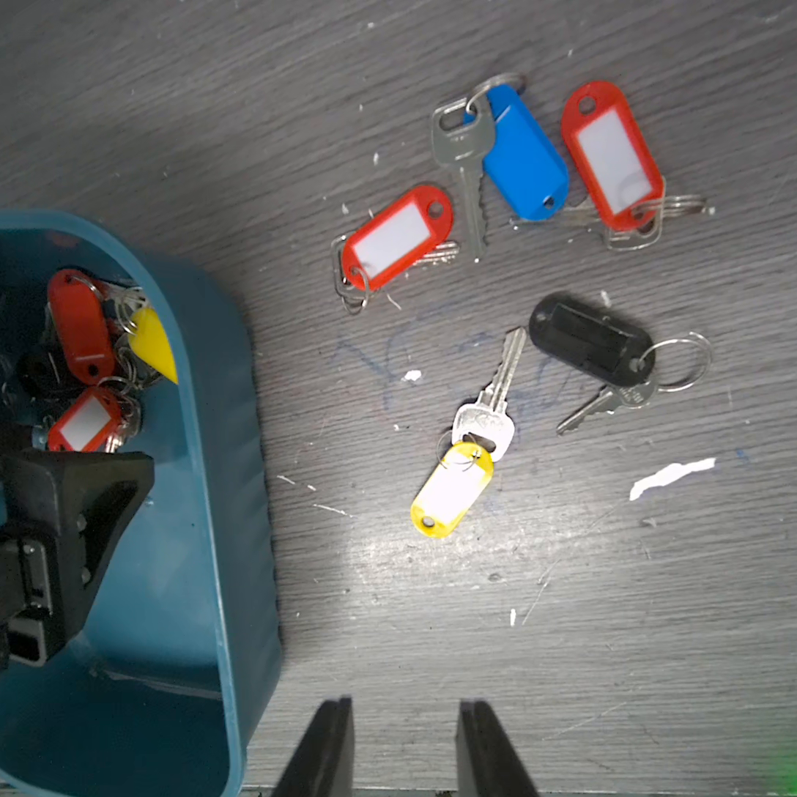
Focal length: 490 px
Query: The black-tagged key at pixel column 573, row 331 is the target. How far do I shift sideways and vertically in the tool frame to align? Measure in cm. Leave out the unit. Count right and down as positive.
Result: (+5.8, -3.8)
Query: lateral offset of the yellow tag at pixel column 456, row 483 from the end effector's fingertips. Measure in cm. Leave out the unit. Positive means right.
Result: +1.5
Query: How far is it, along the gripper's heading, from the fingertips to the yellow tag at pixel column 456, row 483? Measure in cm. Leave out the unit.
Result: 12.4
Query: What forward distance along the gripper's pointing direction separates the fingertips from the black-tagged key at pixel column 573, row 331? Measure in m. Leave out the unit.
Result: 0.127
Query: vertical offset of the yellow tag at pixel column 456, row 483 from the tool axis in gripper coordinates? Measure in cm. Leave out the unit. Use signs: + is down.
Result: +2.4
